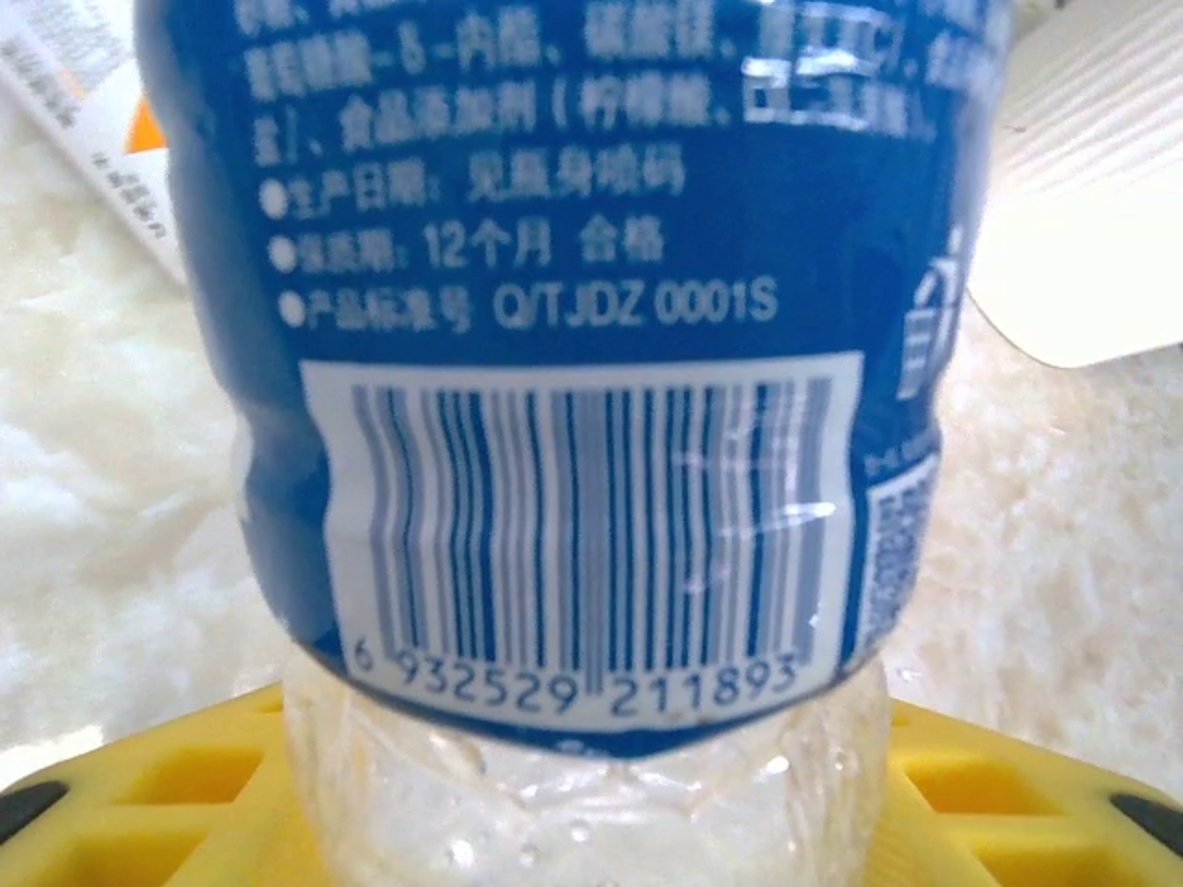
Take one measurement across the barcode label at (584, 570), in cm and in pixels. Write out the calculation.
Real size ~ 2.8 cm
Edge pixels: (582, 368), (587, 728)
Size in pixels = sqrt((587 - 582)**2 + (728 - 368)**2) = 360 px
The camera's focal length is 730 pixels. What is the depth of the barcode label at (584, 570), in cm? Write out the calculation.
Distance from the camera = focal length * real size / size in pixels = 730 * 2.8 / 360 = 5.7 cm
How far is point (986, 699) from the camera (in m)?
0.399
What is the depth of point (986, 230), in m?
0.454
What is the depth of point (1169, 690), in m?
0.483
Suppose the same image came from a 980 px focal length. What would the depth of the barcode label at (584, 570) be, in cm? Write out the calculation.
Distance from the camera = focal length * real size / size in pixels = 980 * 2.8 / 360 = 7.6 cm
